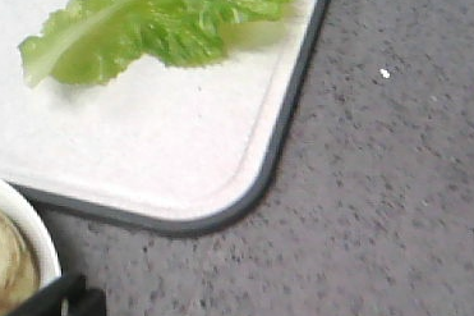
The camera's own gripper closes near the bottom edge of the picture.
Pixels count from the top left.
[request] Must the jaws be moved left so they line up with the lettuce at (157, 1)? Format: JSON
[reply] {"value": true}
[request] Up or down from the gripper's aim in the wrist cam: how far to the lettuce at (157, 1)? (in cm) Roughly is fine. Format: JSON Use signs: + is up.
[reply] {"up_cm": 2}
